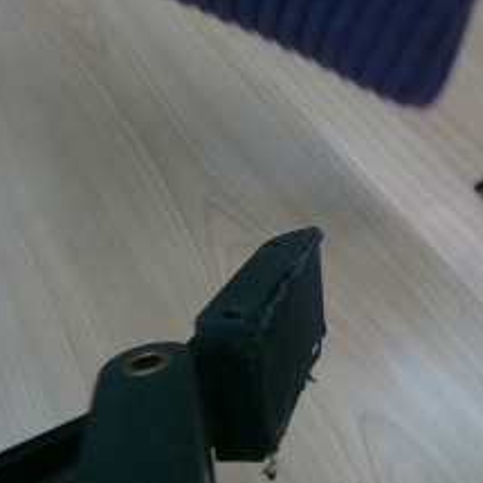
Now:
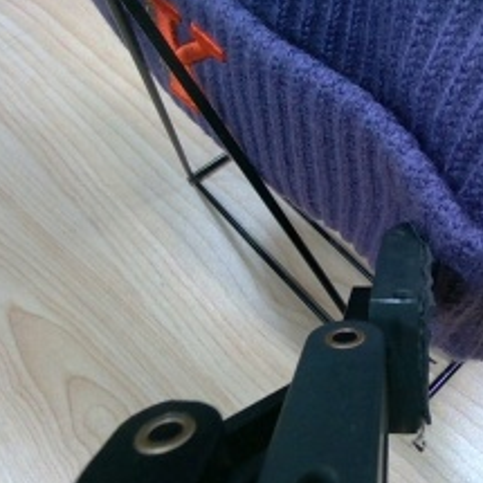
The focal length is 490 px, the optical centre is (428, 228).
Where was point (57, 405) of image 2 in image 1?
[350, 444]
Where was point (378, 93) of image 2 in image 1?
out of view
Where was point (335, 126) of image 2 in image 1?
moved
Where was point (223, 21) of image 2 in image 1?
out of view
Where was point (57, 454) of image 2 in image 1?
out of view
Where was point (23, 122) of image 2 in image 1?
[274, 92]
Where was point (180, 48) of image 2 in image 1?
out of view
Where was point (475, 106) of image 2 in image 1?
moved
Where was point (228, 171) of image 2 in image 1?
out of view
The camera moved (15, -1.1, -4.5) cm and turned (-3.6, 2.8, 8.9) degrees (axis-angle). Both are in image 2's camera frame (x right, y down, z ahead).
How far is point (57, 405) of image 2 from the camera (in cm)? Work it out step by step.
Match in image 1: (350, 444)
Lens distortion: small
Without the rotation = (350, 444) rotated by (3.6, -2.8, -8.9) degrees = (359, 421)
Parallax in x = 359 − 57 = 302 px
Pixels from centre = 359 − 428 = -69 px
Depth = (focal length × move right − pixels from centre × move ahead) / parallax = (490 × 15 − (-69) × (-4.5)) / 302 = (7350 − 310.5) / 302 = 7039.5 / 302 = 23.3 cm
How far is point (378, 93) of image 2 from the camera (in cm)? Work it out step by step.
Match in image 1: out of view, so can't triangulate
Depth by eye ≈ 9.0 cm
